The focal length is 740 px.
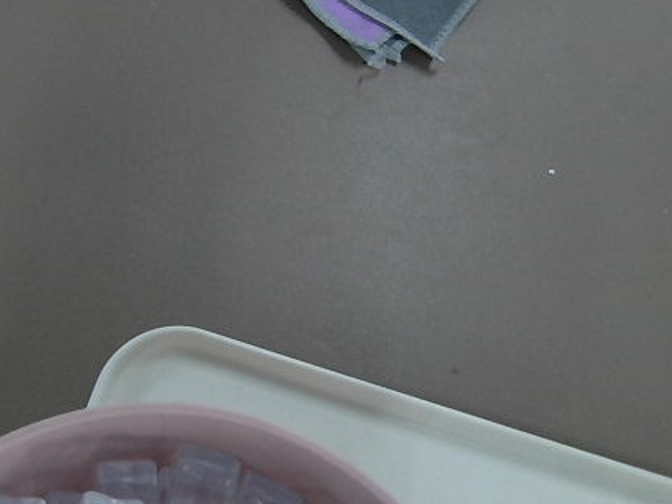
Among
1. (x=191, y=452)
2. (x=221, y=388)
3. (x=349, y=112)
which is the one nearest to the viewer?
(x=191, y=452)

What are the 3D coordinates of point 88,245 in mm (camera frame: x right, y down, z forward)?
(-114, -3, 335)

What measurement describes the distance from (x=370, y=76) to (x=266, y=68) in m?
0.055

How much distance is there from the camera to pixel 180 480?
23.8 cm

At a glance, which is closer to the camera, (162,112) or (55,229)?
(55,229)

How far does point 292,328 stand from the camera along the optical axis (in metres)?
0.338

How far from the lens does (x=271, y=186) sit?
1.194 feet

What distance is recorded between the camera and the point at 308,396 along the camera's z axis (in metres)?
0.325

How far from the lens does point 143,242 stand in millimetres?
340

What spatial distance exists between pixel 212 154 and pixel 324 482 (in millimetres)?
186

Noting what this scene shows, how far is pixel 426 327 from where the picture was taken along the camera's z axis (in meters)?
0.351

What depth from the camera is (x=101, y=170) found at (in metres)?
0.350

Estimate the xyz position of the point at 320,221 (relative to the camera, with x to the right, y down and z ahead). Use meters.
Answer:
(-0.008, -0.015, 0.362)

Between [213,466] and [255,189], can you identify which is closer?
[213,466]

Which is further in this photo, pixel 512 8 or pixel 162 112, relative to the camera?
pixel 512 8

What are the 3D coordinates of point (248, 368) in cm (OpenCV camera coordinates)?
(-3.9, 5.2, 32.3)

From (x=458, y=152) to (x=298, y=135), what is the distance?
0.083 m

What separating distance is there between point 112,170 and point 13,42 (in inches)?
3.48

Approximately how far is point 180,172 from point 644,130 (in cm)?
25.0

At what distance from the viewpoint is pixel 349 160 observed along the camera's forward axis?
0.377 metres

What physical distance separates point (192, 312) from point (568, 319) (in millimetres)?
180

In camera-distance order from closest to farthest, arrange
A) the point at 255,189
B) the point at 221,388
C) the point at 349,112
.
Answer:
the point at 221,388
the point at 255,189
the point at 349,112

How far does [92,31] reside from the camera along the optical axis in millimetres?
378
